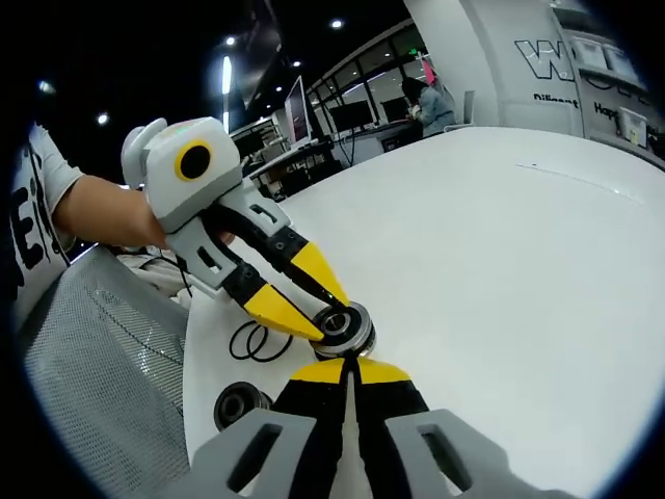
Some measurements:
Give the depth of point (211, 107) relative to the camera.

284.7 centimetres, roughly.

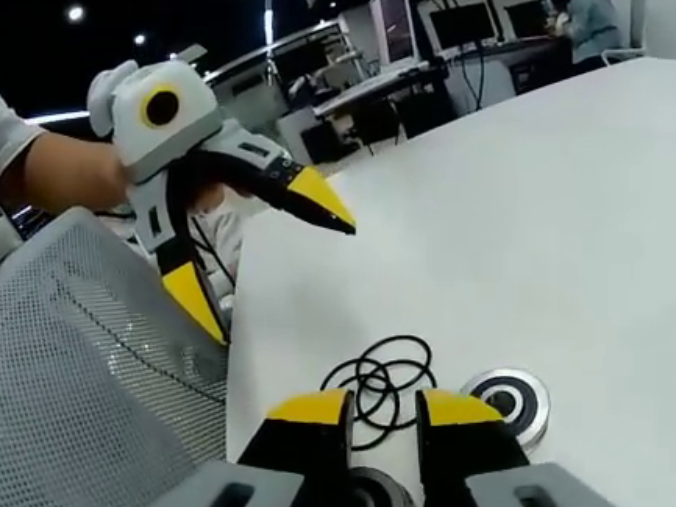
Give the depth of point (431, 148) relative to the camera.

46.7 centimetres, roughly.

